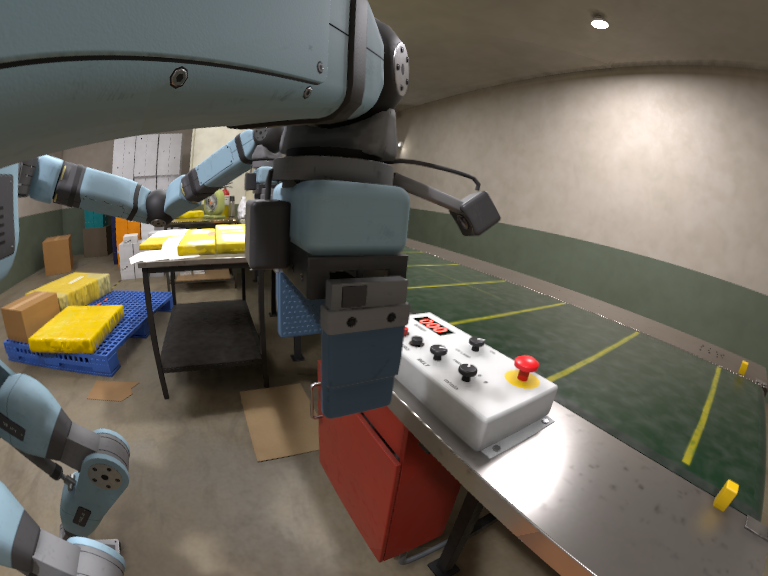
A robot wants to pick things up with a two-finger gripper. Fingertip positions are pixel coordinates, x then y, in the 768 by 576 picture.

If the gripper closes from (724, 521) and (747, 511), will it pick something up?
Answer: No

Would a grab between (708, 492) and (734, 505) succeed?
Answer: Yes

